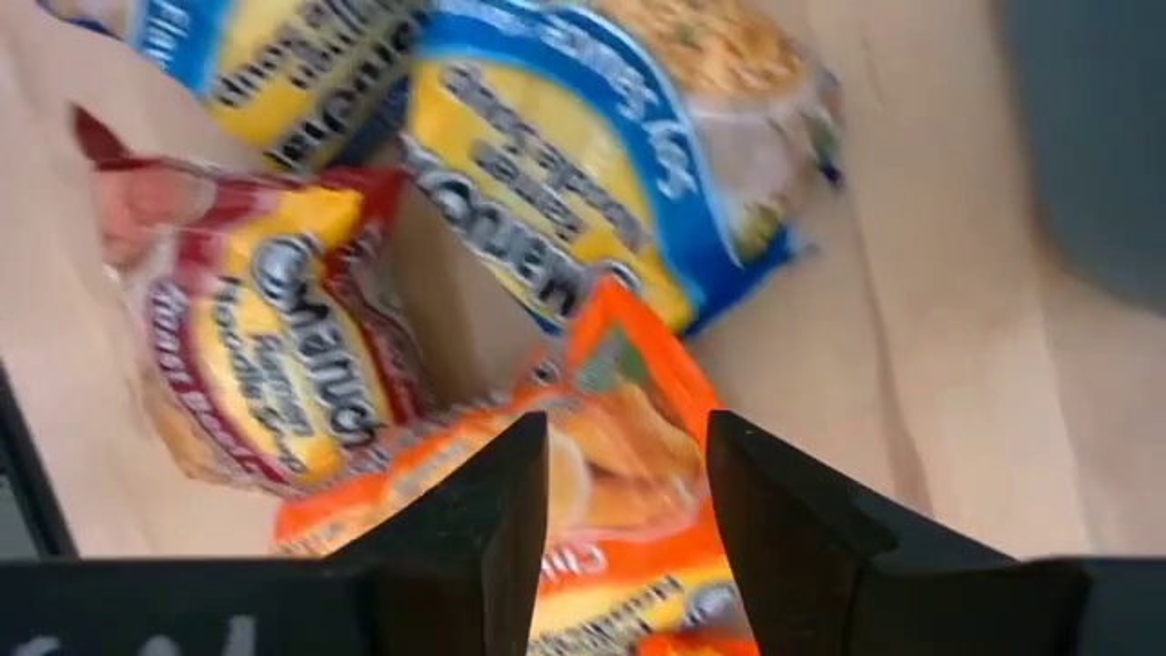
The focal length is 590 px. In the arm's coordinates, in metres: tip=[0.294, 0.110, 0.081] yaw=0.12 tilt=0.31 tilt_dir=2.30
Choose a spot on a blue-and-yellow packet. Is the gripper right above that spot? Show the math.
Blue-and-yellow packet: at (602, 192)
Where the gripper would land: (648, 394)
Error right in the picture ≈ -0.012 m
Error up in the picture ≈ 0.048 m
Picture right, in the arm's axes = (cos(yaw), sin(yaw)) = (cos(0.12), sin(0.12)) = (0.993, 0.120)
Picture up, in the arm's axes = (-sin(yaw), cos(yaw)) = (-0.120, 0.993)
Move = error right × picture right + error up × picture up = -0.012 × (0.993, 0.120) + 0.048 × (-0.120, 0.993) = (-0.018, 0.046) m
Target = tip + move = (0.294, 0.110) + (-0.018, 0.046) = (0.276, 0.156) m
Distance to move = √((-0.018)² + 0.046²) = 0.049 m
Lined up (within 0.02 m)? 0.049 ≥ 0.02, so no
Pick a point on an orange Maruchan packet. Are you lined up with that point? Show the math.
Orange Maruchan packet: at (602, 483)
Where the gripper would land: (648, 394)
Error right in the picture ≈ -0.011 m
Error up in the picture ≈ -0.022 m
Picture right, in the arm's axes = (cos(yaw), sin(yaw)) = (cos(0.12), sin(0.12)) = (0.993, 0.120)
Picture up, in the arm's axes = (-sin(yaw), cos(yaw)) = (-0.120, 0.993)
Move = error right × picture right + error up × picture up = -0.011 × (0.993, 0.120) + (-0.022) × (-0.120, 0.993) = (-0.008, -0.023) m
Target = tip + move = (0.294, 0.110) + (-0.008, -0.023) = (0.286, 0.087) m
Distance to move = √((-0.008)² + (-0.023)²) = 0.024 m
Lined up (within 0.02 m)? 0.024 ≥ 0.02, so no
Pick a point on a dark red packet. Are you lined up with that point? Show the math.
Dark red packet: at (255, 319)
Where the gripper would land: (648, 394)
Error right in the picture ≈ -0.102 m
Error up in the picture ≈ 0.016 m
Picture right, in the arm's axes = (cos(yaw), sin(yaw)) = (cos(0.12), sin(0.12)) = (0.993, 0.120)
Picture up, in the arm's axes = (-sin(yaw), cos(yaw)) = (-0.120, 0.993)
Move = error right × picture right + error up × picture up = -0.102 × (0.993, 0.120) + 0.016 × (-0.120, 0.993) = (-0.103, 0.004) m
Target = tip + move = (0.294, 0.110) + (-0.103, 0.004) = (0.191, 0.114) m
Distance to move = √((-0.103)² + 0.004²) = 0.103 m
Lined up (within 0.02 m)? 0.103 ≥ 0.02, so no
